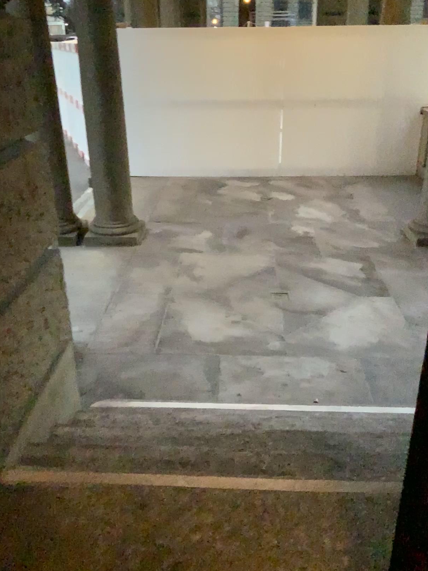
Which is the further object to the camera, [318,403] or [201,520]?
[318,403]

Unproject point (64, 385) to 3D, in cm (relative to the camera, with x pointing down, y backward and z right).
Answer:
(51, -289, -77)

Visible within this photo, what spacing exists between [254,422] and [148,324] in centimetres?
181

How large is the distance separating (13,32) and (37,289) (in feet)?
3.41

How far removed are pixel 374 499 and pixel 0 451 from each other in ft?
4.30

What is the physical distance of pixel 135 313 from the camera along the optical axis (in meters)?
4.68

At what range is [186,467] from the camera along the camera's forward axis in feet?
7.02

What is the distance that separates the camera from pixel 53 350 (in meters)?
2.63

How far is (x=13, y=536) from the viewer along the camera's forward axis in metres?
1.73

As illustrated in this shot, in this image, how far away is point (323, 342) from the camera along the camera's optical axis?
13.9ft

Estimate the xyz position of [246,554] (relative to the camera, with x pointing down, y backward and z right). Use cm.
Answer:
(79, -167, 10)

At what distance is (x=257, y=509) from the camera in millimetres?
1832

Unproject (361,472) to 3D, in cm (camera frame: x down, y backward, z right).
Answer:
(70, -212, 55)

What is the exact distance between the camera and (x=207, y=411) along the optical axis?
10.4ft

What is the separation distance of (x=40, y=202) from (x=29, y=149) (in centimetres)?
24

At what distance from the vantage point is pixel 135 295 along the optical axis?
16.3ft

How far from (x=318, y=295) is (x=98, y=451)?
3.01 m

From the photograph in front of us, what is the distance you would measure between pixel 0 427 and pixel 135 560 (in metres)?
0.73

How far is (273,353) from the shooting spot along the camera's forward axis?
412 centimetres
